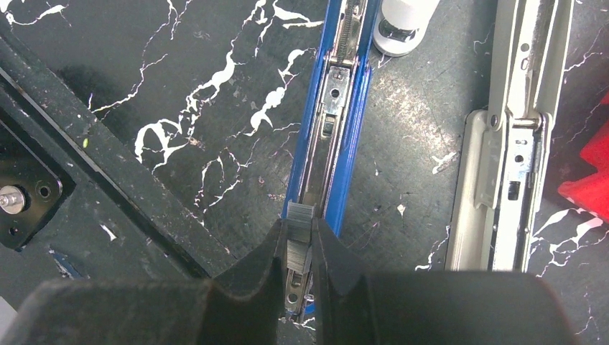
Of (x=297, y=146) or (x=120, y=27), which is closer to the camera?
(x=297, y=146)

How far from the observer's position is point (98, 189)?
8.35 inches

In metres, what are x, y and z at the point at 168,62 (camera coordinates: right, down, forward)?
(-0.083, -0.068, 0.188)

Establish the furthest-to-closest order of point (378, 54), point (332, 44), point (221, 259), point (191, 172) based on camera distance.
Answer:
point (221, 259) → point (191, 172) → point (378, 54) → point (332, 44)

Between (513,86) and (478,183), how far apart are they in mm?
50

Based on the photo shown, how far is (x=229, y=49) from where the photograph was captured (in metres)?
0.18

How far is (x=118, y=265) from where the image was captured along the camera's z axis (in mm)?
217

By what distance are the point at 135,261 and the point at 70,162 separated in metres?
0.08

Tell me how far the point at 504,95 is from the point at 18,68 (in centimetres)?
31.2

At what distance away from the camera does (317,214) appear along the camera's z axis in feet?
0.51

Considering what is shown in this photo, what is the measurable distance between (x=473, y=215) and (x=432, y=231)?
0.02 metres

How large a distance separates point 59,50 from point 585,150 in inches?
12.24

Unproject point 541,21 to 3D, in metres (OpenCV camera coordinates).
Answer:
(0.109, -0.071, 0.141)

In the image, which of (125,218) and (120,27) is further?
(125,218)

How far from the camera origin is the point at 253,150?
188 mm

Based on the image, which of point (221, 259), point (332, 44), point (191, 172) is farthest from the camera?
point (221, 259)

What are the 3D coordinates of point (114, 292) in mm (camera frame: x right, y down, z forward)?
(-25, 15, 40)

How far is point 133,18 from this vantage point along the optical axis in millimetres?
187

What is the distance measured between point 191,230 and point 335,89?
0.466 feet

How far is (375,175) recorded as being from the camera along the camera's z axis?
17.9 cm

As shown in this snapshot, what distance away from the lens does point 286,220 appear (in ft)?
0.47

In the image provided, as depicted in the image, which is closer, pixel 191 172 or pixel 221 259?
pixel 191 172

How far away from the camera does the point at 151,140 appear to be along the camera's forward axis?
0.644 feet
